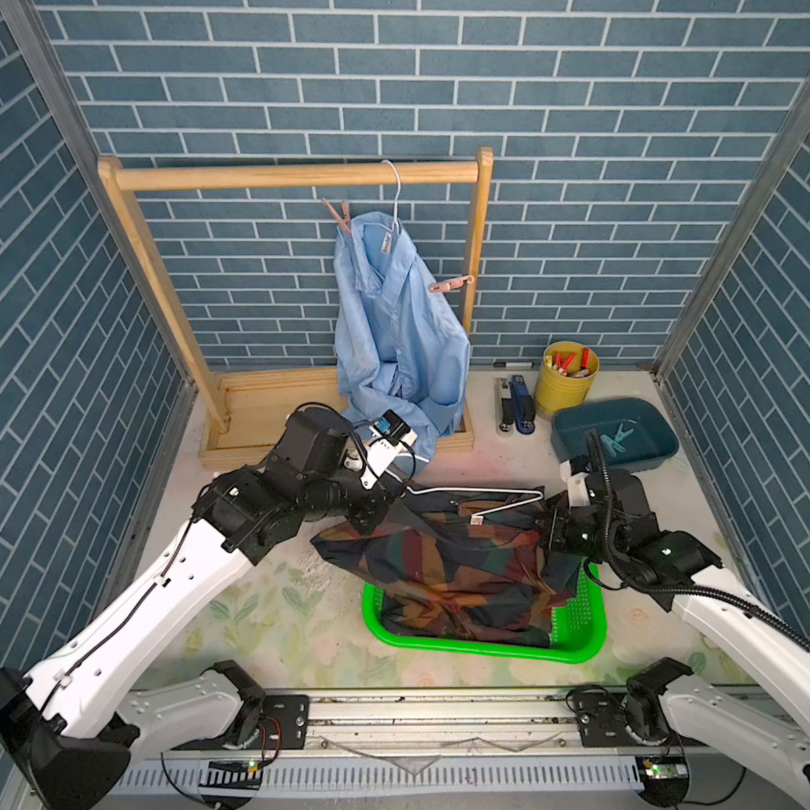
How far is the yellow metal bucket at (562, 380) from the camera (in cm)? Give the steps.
Real span ≈ 18.0 cm
Opposite edges: (546, 419), (579, 341)
Span in pixels = √((579 − 546)² + (419 − 341)²) = 85 px
Focal length ≈ 500 px
Distance = focal length × real span / span in pixels = 500 × 18.0 / 85 = 105.9 cm
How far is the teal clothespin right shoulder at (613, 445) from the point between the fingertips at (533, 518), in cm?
36.7
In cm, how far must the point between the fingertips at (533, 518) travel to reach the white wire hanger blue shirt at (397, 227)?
51.7
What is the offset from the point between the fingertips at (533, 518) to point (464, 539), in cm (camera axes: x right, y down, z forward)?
-12.1, 2.1, -5.4
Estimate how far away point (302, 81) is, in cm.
79.0
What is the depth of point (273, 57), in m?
0.766
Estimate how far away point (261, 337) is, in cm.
119.6
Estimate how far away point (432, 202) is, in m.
0.941
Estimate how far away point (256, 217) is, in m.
0.971
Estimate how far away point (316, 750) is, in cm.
73.5
